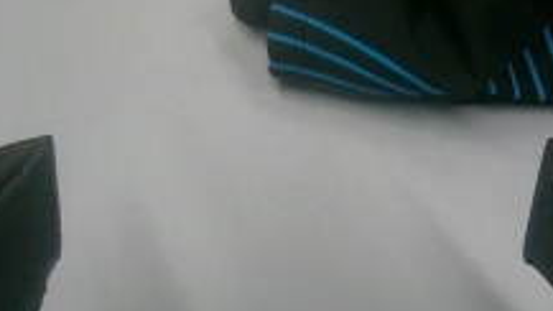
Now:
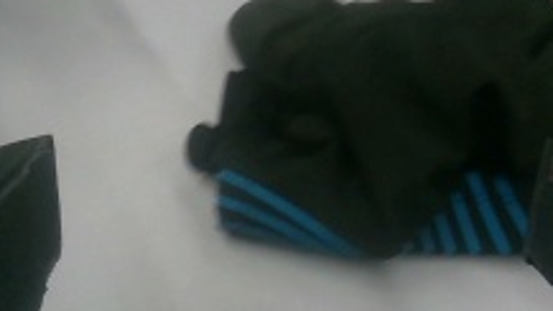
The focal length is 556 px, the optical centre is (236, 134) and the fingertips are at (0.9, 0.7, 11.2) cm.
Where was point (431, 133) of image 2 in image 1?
out of view
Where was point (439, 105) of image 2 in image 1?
out of view
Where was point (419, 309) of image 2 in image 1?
[507, 162]
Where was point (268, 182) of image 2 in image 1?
[327, 16]
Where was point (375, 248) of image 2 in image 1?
[457, 88]
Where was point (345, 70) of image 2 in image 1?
out of view
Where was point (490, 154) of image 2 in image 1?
out of view
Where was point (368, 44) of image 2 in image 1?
out of view
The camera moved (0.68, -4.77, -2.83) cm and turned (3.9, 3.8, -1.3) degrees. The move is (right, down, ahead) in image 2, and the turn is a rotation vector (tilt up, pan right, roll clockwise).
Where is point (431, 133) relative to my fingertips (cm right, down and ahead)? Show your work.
Match in image 1: out of view, so can't triangulate
Depth ≈ 21.2 cm
Right of the camera = (x − centre x) × depth ÷ focal length = (431 − 236) × 21.2 ÷ 556 = 7.4 cm
Down from the camera = (y − centre y) × depth ÷ focal length = (133 − 134) × 21.2 ÷ 556 = 0.0 cm
Offset = (right, down, depth) − fingertips = (7.4, 0.0, 21.2) − (0.9, 0.7, 11.2) = (6.5, -0.7, 10.0) cm
Between the fingers? no
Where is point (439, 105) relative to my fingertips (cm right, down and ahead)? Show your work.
Match in image 1: out of view, so can't triangulate
Depth ≈ 20.9 cm
Right of the camera = (x − centre x) × depth ÷ focal length = (439 − 236) × 20.9 ÷ 556 = 7.6 cm
Down from the camera = (y − centre y) × depth ÷ focal length = (105 − 134) × 20.9 ÷ 556 = -1.1 cm
Offset = (right, down, depth) − fingertips = (7.6, -1.1, 20.9) − (0.9, 0.7, 11.2) = (6.7, -1.8, 9.7) cm
Between the fingers? no
